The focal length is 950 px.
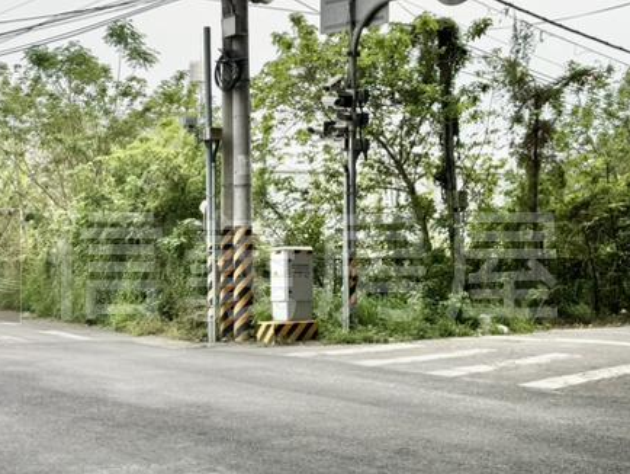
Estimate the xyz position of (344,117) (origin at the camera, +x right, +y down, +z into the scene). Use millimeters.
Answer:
(501, -2128, 17123)

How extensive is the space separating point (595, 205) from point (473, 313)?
447cm

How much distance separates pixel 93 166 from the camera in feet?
94.5

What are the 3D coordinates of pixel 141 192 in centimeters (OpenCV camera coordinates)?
(-392, -99, 2111)

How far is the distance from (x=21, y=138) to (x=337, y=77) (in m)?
16.0

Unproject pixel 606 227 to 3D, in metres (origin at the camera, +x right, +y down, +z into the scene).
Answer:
(6.56, -0.19, 22.31)

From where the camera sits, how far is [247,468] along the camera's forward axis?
641cm

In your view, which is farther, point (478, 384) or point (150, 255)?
point (150, 255)

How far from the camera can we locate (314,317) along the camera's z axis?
59.6ft

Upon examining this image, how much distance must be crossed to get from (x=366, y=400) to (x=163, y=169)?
40.1ft

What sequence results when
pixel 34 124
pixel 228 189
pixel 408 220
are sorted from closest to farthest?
pixel 228 189 → pixel 408 220 → pixel 34 124

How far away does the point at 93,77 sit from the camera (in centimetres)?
3017

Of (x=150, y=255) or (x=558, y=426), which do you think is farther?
(x=150, y=255)

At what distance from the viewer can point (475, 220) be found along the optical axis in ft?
68.6

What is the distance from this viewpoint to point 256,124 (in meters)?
21.4

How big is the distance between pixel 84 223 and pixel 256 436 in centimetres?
1601

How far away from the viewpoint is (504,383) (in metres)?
11.1

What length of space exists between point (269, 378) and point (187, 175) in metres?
9.86

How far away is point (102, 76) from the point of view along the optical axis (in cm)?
3025

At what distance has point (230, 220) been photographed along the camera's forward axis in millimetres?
17212

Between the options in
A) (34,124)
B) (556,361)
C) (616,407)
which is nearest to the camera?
(616,407)

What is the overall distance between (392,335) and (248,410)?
887 centimetres

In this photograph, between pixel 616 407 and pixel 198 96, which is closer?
pixel 616 407
